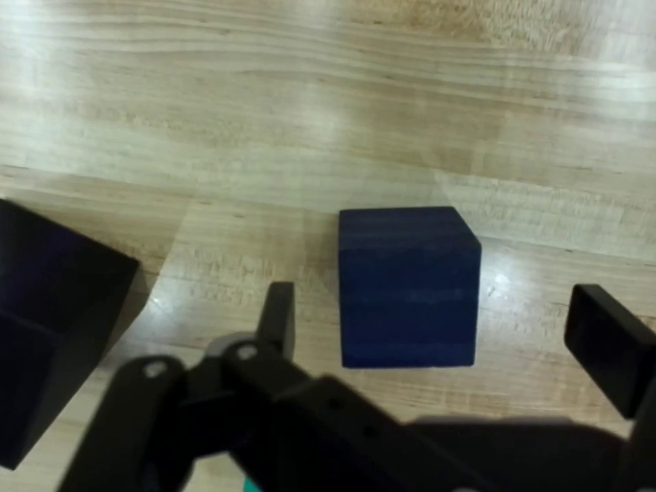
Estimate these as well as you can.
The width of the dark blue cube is 5.0 centimeters.
